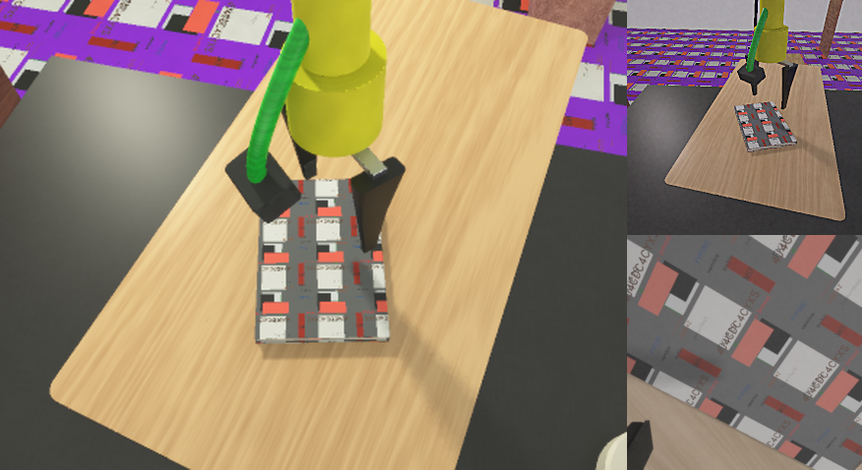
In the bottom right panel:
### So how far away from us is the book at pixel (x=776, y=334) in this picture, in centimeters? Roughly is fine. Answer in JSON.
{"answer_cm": 15}

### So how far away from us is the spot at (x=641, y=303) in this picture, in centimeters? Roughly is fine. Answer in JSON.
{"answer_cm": 15}

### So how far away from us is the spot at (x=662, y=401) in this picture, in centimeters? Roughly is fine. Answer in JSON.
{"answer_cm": 18}

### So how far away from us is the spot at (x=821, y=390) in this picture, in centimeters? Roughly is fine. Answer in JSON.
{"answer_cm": 16}

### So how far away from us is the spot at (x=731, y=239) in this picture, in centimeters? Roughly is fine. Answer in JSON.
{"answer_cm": 14}

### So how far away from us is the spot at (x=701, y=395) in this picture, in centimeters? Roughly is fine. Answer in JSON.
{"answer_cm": 17}

